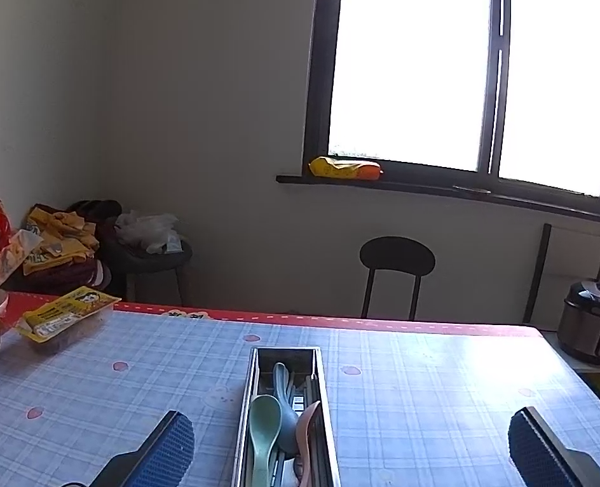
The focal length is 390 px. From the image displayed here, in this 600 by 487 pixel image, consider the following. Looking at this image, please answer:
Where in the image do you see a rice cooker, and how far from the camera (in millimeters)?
(595,318), 1030 millimeters

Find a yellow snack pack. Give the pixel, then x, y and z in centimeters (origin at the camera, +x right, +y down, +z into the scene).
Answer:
[65,313], at (-42.4, 10.7, 60.2)

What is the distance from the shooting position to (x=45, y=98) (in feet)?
3.45

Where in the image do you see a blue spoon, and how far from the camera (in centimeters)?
(281, 385), 48.2 centimeters

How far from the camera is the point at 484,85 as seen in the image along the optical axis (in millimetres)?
1363

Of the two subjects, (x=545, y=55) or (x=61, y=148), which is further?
(x=545, y=55)

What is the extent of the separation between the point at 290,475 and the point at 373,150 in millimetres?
1305

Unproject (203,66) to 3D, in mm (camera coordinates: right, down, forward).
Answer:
(-371, -668, 1333)

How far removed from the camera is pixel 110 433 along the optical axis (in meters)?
0.39

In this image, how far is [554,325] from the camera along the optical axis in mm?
1416

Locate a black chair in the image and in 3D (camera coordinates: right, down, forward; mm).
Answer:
[398, 254], at (313, 34, 1227)

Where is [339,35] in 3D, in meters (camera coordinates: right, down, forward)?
(0.125, -0.815, 1.363)

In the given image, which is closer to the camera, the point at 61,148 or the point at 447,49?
the point at 61,148

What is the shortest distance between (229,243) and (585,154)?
1576mm

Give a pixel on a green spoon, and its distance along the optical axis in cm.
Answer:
(262, 437), 37.2 cm

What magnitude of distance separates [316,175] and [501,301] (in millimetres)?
890

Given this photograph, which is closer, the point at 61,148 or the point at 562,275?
the point at 61,148

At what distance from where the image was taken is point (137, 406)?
44.6 cm

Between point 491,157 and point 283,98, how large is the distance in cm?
84.0

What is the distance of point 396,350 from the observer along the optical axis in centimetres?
61.0

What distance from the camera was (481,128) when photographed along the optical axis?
1406 mm

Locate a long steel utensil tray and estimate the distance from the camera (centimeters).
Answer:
[328, 437], 35.3 centimeters

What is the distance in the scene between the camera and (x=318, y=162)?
1.38 m
